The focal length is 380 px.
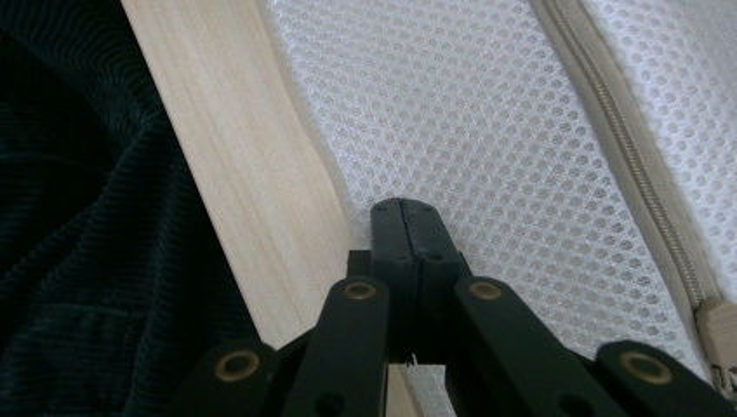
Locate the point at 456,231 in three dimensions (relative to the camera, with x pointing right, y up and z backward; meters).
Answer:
(0.024, -0.006, -0.101)

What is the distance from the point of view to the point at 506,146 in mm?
109

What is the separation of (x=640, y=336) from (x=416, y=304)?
5.7 cm

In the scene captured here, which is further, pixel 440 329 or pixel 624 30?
pixel 624 30

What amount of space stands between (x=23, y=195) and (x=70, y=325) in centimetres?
5.2

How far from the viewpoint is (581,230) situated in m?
0.104

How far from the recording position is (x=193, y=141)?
11.9 centimetres

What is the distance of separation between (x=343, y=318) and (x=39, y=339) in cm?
13.9

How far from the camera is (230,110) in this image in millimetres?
119

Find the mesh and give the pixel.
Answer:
(470, 112)

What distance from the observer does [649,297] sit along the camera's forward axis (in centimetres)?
9.2

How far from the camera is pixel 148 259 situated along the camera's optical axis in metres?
0.147

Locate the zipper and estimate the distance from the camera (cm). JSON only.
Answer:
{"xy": [626, 148], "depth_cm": 10.4}

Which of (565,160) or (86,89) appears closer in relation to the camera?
(565,160)

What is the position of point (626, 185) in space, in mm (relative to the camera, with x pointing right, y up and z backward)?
(72, 6, -104)

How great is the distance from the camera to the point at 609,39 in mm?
105

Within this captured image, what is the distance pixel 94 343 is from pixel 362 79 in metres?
0.136

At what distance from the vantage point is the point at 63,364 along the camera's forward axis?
0.445ft

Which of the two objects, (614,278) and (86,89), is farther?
(86,89)
